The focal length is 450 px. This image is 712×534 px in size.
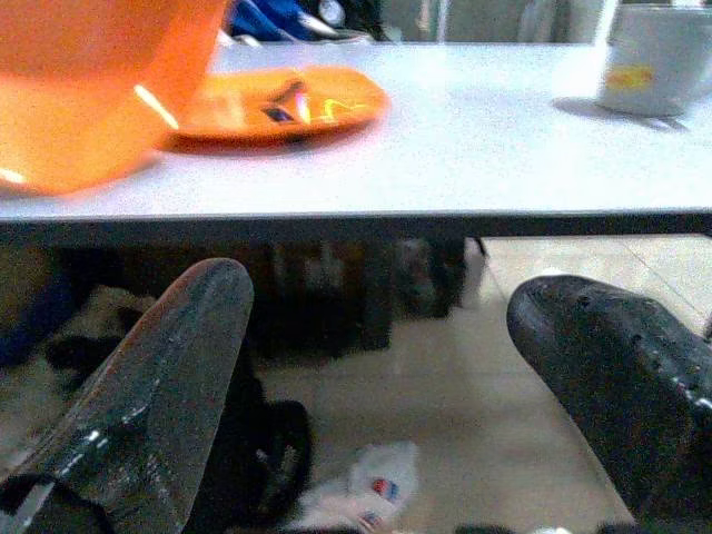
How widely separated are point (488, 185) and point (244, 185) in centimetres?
13.6

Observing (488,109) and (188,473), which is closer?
(188,473)

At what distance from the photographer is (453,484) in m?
0.872

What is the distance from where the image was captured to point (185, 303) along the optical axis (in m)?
0.075

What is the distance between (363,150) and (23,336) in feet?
2.917

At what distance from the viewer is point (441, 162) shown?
28.6 centimetres

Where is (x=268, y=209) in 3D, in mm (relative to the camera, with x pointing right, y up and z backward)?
(-43, 25, -226)

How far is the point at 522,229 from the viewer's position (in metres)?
0.232

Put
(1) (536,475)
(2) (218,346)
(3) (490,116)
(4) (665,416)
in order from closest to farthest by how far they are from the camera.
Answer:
1. (4) (665,416)
2. (2) (218,346)
3. (3) (490,116)
4. (1) (536,475)

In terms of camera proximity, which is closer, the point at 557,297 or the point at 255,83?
the point at 557,297

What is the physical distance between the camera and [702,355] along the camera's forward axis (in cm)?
6.0

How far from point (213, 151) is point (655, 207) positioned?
255mm

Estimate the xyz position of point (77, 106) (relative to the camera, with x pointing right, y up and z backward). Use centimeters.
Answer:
(-16.9, 9.4, -27.5)

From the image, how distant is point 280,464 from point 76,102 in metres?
0.691

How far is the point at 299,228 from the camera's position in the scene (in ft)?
0.747

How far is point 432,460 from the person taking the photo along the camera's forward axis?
922mm

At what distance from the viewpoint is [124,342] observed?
0.223 feet

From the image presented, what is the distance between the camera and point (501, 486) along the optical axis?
86.7 centimetres

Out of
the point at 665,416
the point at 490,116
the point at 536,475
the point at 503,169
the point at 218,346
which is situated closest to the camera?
the point at 665,416

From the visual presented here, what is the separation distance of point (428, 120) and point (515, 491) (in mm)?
778

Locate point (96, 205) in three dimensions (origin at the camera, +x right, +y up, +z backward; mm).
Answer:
(-131, 28, -229)

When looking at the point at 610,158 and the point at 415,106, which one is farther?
the point at 415,106

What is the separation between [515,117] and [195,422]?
377 mm
